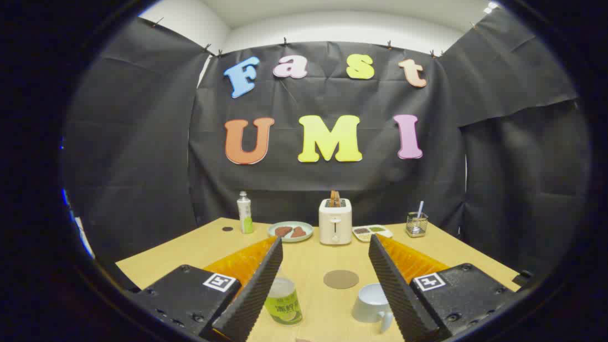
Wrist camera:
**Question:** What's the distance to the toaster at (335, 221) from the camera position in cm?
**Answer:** 58.7 cm

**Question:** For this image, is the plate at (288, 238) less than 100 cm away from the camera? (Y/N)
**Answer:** Y

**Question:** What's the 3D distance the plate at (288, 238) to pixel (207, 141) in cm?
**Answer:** 73.9 cm

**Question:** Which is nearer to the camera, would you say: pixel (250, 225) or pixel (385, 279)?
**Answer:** Pixel (385, 279)

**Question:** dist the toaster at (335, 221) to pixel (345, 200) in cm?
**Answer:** 16.3 cm

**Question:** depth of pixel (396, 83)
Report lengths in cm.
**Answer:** 84.7 cm

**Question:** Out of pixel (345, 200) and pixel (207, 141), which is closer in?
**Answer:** Pixel (345, 200)

